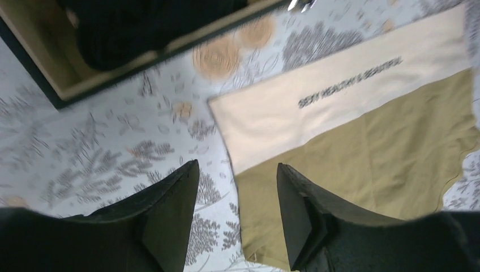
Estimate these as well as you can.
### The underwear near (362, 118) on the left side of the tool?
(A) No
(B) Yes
(A)

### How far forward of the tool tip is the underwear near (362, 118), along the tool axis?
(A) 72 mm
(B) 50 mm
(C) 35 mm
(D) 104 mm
(D)

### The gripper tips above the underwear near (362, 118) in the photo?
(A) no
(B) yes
(A)

